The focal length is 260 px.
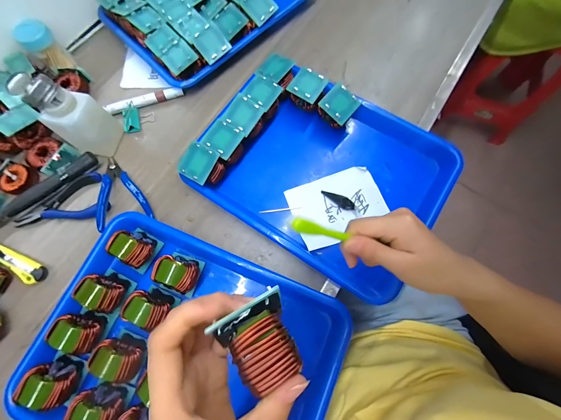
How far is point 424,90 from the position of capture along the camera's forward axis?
42.9 centimetres

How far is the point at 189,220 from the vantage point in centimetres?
36.7

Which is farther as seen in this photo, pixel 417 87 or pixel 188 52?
pixel 417 87

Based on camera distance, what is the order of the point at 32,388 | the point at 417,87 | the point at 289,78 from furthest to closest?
the point at 417,87 → the point at 289,78 → the point at 32,388

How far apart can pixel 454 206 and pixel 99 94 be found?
1.590 meters

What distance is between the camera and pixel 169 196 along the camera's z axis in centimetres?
38.0

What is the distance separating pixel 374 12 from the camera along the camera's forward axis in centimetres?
51.4

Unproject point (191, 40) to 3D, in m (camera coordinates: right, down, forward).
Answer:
(-0.137, -0.261, 0.398)

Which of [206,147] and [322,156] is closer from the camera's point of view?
[206,147]

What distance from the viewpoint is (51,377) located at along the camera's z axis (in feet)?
0.905

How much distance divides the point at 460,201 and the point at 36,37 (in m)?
1.633

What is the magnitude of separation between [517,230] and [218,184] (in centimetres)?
153.3

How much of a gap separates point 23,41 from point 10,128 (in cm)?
13.9

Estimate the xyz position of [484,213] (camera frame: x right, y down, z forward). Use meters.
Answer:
(1.019, 0.018, 1.291)

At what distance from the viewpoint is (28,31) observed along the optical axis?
38.3cm

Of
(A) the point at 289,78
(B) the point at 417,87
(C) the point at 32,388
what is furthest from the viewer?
(B) the point at 417,87

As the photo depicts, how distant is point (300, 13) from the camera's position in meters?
0.505

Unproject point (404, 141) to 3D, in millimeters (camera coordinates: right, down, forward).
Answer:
(180, -100, 374)

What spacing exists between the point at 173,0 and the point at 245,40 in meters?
0.139

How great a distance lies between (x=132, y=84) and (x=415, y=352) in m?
0.591

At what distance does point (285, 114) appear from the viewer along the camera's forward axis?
1.327ft

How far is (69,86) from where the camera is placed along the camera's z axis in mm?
413
